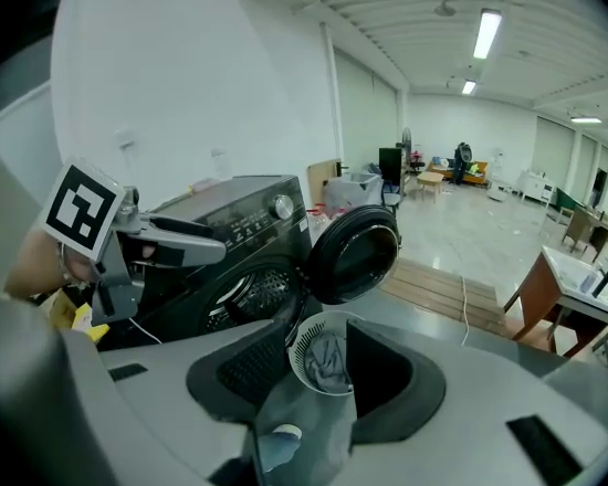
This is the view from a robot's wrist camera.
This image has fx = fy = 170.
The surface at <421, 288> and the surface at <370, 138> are 2.8 m apart.
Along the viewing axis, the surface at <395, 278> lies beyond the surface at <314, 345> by 0.6 m.
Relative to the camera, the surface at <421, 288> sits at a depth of 1.1 m.
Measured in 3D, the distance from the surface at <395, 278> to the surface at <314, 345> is 0.9 m.
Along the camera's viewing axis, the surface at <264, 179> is 0.5 m out.
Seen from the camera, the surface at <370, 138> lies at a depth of 2.7 m.
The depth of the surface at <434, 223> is 2.1 m.
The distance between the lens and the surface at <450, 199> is 2.8 m.
